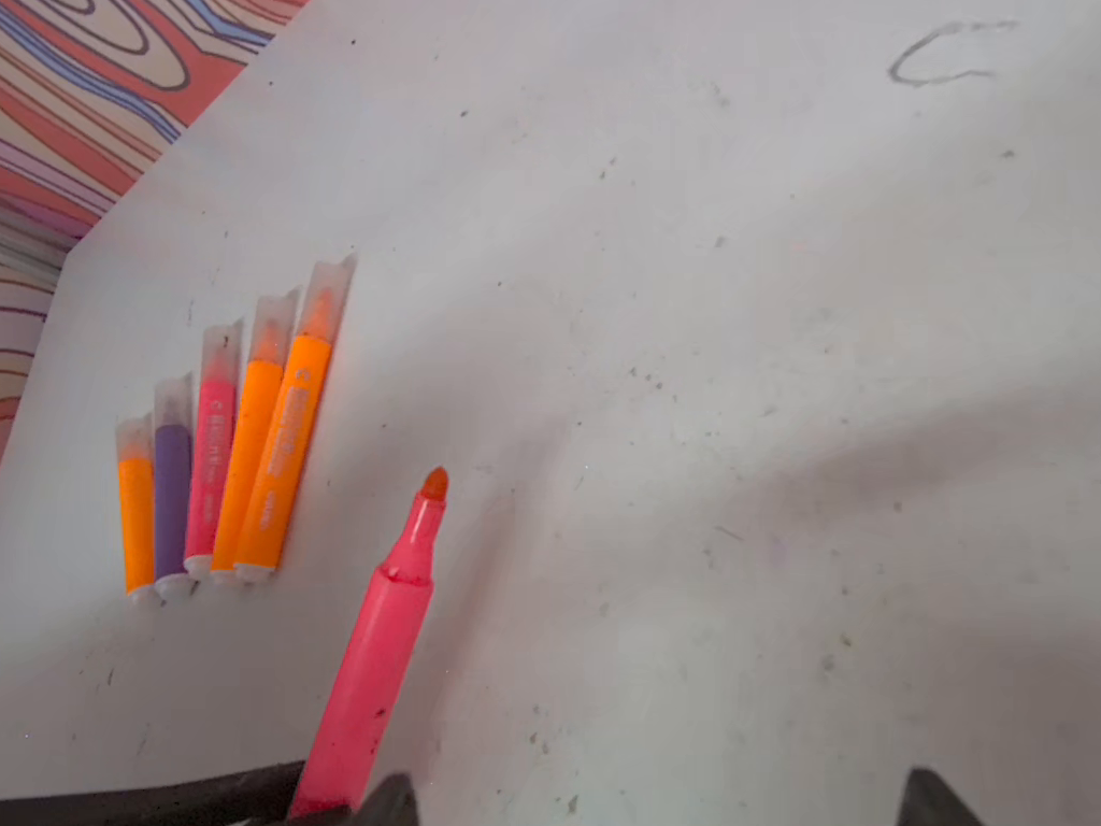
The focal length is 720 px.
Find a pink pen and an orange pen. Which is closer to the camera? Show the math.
Pink pen: at (397, 597), depth ≈ 17.4 cm
Orange pen: at (268, 516), depth ≈ 29.5 cm
Compare the depths: 17.4 < 29.5
Closer: pink pen
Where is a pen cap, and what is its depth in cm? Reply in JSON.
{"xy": [332, 274], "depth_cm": 33.5}
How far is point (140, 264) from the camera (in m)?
0.535
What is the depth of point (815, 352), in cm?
18.0
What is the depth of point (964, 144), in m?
0.174
